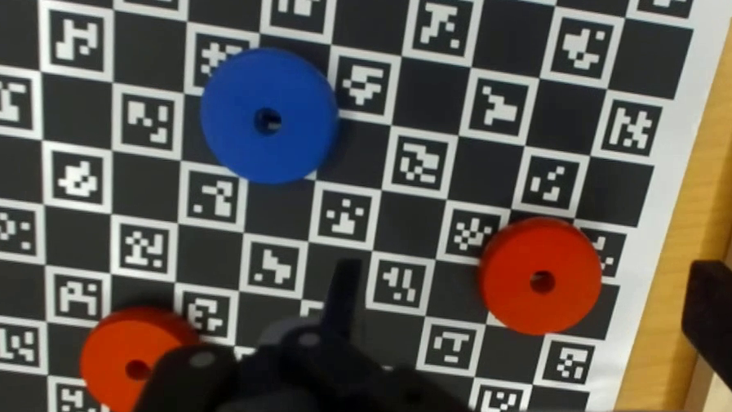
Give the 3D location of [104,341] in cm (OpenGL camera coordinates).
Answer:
(-8.0, -4.1, -19.1)

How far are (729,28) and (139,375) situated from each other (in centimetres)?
20.4

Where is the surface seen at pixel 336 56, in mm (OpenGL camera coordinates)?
(-8, 42, -169)

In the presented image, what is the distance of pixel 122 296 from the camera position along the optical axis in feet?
0.65

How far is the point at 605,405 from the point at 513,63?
0.398 ft

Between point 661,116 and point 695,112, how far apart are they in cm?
1.0

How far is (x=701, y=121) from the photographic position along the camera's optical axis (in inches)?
7.10

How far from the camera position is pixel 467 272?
0.617 ft

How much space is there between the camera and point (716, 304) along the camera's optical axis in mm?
138

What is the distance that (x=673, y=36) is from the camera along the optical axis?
0.530ft

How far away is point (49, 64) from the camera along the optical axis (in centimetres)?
17.6

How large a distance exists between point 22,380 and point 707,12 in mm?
241

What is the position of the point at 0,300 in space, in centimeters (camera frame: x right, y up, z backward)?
(-11.5, -3.0, -20.0)

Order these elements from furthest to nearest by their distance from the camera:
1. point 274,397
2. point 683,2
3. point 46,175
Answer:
point 46,175 > point 683,2 > point 274,397

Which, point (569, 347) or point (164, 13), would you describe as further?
point (569, 347)

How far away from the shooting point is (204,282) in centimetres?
19.4

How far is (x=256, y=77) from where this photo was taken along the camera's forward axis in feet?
0.54

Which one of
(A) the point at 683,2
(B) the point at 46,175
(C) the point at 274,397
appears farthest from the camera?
(B) the point at 46,175

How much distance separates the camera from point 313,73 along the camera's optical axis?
0.16 m

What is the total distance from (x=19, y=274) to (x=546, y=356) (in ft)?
0.56

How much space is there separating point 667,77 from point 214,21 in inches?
5.08

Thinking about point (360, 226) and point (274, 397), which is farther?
point (360, 226)
